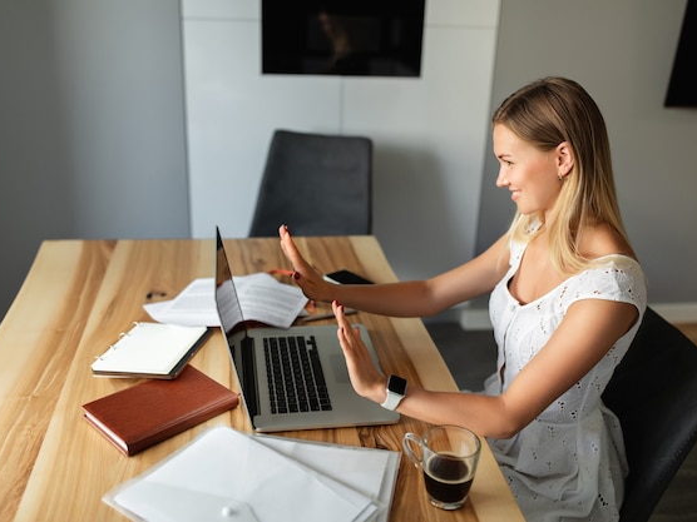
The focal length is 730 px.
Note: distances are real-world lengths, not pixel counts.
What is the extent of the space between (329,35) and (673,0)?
4.73 ft

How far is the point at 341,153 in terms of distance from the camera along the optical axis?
2833 millimetres

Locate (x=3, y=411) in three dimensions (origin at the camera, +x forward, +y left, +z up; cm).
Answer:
(124, 58, -25)

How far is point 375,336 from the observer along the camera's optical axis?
1.59 meters

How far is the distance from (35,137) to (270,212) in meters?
0.99

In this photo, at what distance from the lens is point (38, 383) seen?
1.33 meters

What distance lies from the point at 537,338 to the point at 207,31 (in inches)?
75.8

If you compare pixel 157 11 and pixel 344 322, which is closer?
pixel 344 322

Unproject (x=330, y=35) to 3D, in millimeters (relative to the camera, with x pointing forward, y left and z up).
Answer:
(2894, 72, 890)

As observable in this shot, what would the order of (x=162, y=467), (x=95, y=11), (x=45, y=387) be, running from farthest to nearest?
(x=95, y=11)
(x=45, y=387)
(x=162, y=467)

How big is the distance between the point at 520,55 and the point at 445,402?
217 centimetres

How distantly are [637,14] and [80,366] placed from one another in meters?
2.64

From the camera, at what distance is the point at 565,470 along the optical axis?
1413 mm

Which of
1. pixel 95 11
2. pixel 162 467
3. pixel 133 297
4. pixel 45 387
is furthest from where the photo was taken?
pixel 95 11

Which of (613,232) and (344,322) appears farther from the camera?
(613,232)

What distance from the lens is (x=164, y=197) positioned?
3.11 metres

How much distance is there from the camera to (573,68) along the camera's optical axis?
3044 millimetres

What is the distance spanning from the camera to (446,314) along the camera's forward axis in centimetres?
341

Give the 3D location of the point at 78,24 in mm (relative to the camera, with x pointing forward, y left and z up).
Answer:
(2813, 1031, 905)

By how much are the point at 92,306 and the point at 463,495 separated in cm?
100

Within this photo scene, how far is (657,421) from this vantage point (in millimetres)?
1311

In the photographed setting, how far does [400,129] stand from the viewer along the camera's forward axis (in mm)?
3015

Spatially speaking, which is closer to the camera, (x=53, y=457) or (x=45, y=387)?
(x=53, y=457)
